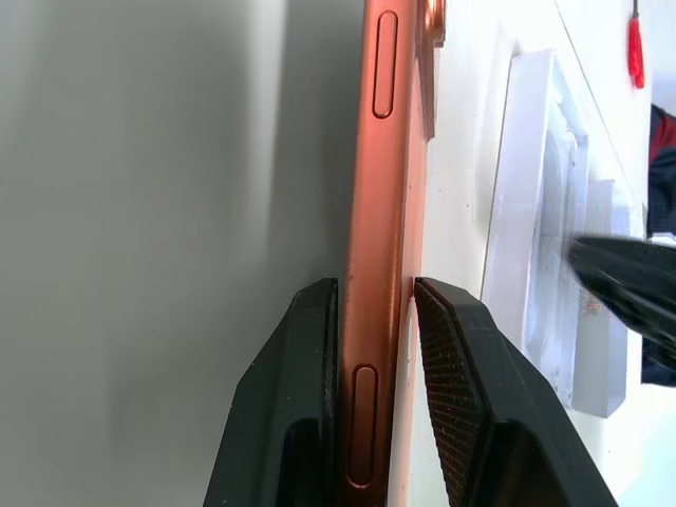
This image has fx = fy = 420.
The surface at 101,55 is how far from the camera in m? 0.078 m
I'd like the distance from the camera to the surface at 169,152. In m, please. 0.087 m
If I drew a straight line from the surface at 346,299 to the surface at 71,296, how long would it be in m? 0.049 m
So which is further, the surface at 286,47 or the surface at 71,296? the surface at 286,47
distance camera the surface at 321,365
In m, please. 0.064 m
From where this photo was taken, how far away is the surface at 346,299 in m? 0.075 m
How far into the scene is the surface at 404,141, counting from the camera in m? 0.079 m
